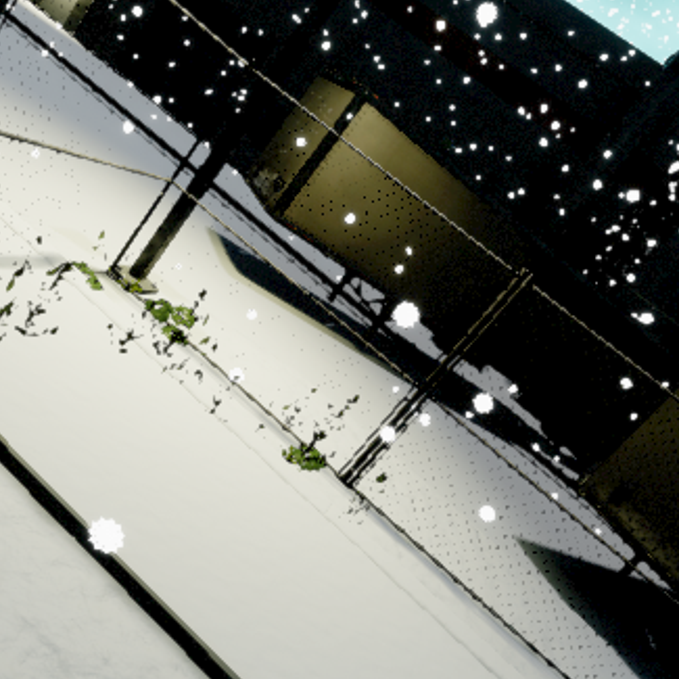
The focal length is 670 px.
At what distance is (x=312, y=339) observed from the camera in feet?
41.7

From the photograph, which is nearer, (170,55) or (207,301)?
(207,301)

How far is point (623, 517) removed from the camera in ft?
32.8

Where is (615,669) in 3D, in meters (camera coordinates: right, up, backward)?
(3.40, -4.13, -8.80)

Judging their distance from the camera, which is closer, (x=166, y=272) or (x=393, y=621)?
(x=393, y=621)

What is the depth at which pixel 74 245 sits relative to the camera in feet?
26.8

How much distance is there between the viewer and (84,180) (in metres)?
11.2

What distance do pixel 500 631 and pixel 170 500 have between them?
432 cm

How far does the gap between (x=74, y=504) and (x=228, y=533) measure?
1312mm

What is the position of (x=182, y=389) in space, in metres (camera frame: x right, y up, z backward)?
(-1.58, -0.49, -6.54)

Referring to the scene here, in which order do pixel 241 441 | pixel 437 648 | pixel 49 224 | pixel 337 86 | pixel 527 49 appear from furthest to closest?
pixel 527 49
pixel 337 86
pixel 49 224
pixel 241 441
pixel 437 648

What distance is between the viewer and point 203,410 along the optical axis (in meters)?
6.49

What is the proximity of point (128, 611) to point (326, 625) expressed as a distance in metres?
1.64

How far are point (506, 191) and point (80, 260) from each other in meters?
18.3

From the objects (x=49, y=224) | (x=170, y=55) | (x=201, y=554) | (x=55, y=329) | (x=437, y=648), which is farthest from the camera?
(x=170, y=55)

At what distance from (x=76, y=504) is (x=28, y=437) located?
602 mm

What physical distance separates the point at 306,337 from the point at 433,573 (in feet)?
19.5

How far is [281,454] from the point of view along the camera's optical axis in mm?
7247

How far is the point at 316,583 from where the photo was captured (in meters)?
5.35

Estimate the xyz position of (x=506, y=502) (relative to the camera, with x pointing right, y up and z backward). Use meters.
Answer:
(2.94, -2.92, -12.40)

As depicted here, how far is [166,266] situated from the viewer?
10338mm

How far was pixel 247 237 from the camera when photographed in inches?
659

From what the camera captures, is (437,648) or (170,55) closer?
(437,648)
